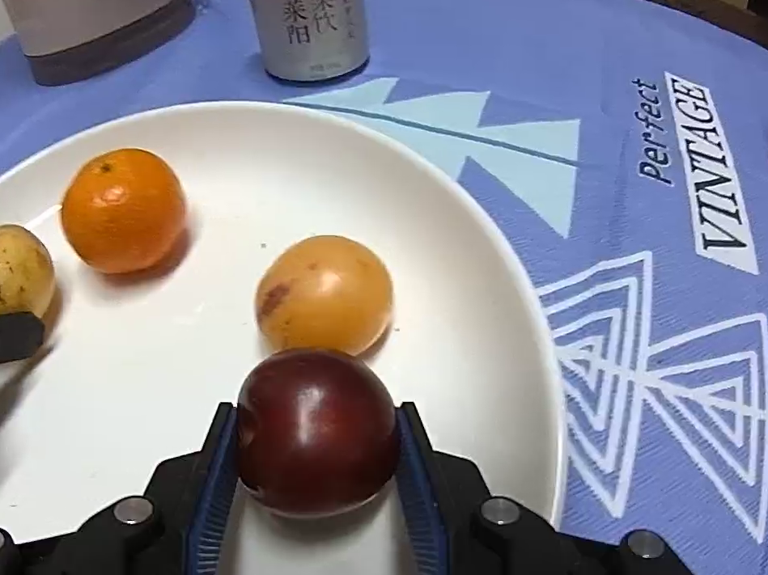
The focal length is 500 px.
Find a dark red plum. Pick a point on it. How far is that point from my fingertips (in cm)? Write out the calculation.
Where the fingertips would meet: pixel (318, 431), depth: about 12.9 cm
Dark red plum: pixel (317, 430), depth: about 9.9 cm
Ahead = object depth - fingertip depth = 9.9 - 12.9 = -3.0 cm
Right of the fingertips: about 0.0 cm
Down from the fingertips: about -0.9 cm
Distance = sqrt(ahead^2 + right^2 + down^2) = sqrt((-3.0)^2 + 0.0^2 + (-0.9)^2) = 3.1 cm
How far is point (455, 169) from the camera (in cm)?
21.1
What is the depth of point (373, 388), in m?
0.11
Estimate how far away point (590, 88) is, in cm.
24.1
